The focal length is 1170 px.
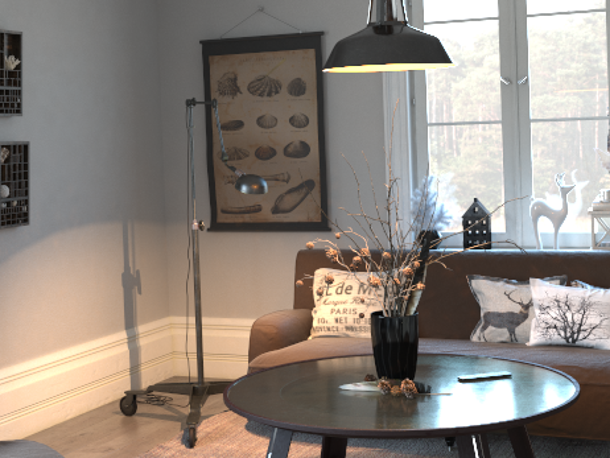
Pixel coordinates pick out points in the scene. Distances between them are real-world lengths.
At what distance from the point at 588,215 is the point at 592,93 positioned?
0.64 m

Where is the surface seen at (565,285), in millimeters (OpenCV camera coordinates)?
(1229, 265, 5567)

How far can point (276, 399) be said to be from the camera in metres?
4.24

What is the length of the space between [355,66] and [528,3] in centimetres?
205

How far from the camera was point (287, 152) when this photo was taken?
22.0 feet

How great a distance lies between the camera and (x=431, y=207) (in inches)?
248

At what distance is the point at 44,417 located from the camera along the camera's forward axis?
5921 millimetres

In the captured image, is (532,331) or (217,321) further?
(217,321)

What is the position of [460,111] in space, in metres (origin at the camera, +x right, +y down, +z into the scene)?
(0.85, -0.64, 6.38)

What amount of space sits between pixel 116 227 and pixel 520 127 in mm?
2307

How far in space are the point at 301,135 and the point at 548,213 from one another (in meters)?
1.49

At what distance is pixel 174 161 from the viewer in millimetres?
7050

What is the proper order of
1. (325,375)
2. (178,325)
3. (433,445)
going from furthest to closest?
(178,325), (433,445), (325,375)

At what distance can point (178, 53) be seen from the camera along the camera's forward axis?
698cm

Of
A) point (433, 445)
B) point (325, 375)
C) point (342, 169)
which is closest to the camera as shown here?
point (325, 375)

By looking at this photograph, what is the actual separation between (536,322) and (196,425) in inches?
64.1

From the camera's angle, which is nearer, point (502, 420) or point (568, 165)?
point (502, 420)

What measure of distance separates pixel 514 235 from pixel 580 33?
44.3 inches

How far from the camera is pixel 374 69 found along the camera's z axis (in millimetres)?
4512

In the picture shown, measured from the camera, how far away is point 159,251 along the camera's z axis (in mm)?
7042

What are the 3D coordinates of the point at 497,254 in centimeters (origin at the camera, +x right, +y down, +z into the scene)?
(94, 12, 574)

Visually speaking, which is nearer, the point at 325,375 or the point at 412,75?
the point at 325,375

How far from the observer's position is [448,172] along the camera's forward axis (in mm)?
6437
